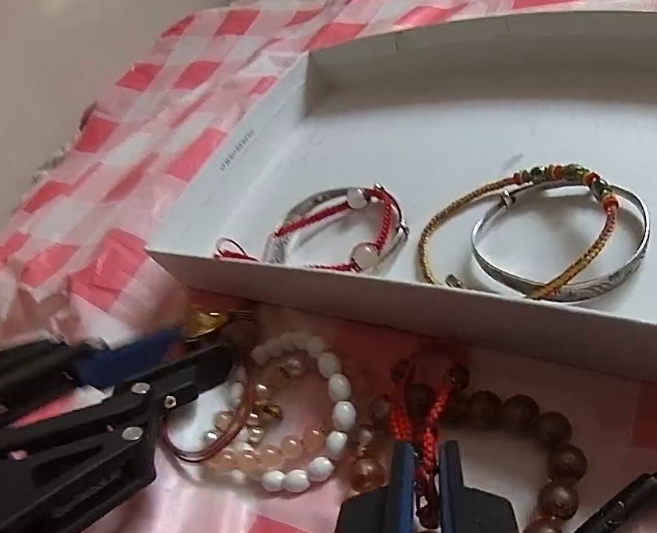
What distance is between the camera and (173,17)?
81.8 cm

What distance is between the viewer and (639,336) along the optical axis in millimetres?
100

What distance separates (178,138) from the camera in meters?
0.415

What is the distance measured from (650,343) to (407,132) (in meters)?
0.183

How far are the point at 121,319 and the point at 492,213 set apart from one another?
209mm

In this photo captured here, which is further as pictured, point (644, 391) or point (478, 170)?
point (478, 170)

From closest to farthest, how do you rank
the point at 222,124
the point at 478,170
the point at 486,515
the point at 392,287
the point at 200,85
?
the point at 486,515 < the point at 392,287 < the point at 478,170 < the point at 222,124 < the point at 200,85

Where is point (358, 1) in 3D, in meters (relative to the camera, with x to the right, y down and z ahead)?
(0.019, -0.309, 0.500)

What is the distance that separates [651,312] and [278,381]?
137 mm

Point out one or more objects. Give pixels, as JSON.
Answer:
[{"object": "silver bangle", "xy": [541, 235]}, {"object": "silver-and-red bracelet", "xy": [346, 226]}, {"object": "red cord bracelet", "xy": [429, 415]}, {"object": "white bead bracelet", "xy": [314, 418]}]

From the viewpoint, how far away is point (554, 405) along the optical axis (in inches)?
4.97

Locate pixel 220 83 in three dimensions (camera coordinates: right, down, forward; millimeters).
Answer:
(-125, -203, 498)

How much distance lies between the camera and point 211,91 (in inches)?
18.91

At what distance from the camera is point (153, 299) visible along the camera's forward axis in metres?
0.274

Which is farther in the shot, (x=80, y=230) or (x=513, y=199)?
(x=80, y=230)

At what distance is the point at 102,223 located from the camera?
37.2cm

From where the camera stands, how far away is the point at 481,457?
128 millimetres

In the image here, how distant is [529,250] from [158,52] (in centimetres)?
66.9
